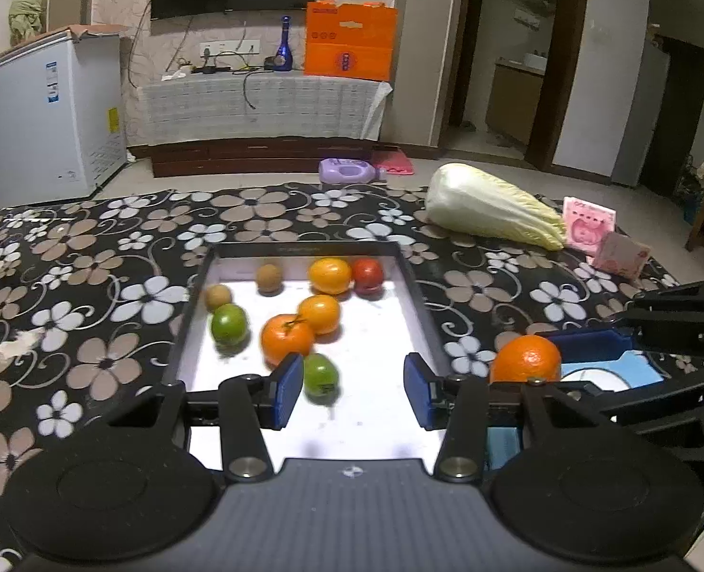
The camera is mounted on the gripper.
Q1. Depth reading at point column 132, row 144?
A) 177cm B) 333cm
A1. A

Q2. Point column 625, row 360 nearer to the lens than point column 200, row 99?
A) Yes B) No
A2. A

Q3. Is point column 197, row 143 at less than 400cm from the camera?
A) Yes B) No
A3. A

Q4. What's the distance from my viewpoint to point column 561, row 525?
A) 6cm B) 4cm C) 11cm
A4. B

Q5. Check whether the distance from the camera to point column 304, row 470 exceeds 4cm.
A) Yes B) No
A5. A

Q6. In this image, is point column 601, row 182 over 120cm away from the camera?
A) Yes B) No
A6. A

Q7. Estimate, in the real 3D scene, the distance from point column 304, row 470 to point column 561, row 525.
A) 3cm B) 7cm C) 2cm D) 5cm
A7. D

